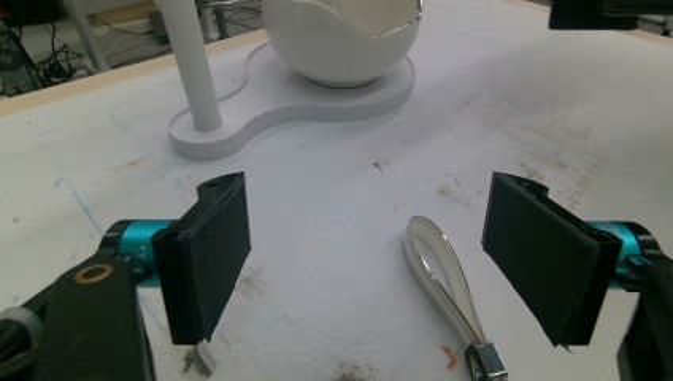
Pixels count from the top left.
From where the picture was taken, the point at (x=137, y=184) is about twenty-three centimetres away.
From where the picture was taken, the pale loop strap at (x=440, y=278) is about nineteen centimetres away.
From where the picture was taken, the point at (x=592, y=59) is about forty-two centimetres away.
